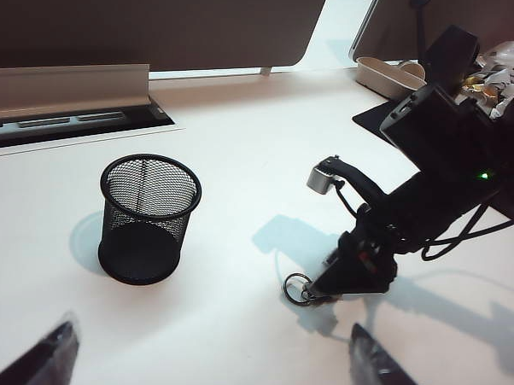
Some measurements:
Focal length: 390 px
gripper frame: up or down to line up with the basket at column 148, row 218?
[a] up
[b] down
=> b
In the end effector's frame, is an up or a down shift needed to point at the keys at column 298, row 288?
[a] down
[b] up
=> a
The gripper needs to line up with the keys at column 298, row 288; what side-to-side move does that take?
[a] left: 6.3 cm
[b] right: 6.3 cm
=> b
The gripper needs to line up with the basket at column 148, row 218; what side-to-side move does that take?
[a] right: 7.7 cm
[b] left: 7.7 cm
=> b
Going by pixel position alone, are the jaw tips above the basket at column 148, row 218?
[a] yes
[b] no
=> b
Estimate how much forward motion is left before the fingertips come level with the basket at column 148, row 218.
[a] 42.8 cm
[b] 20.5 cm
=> b
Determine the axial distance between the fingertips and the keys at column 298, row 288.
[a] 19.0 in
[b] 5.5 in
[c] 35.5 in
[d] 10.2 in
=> d
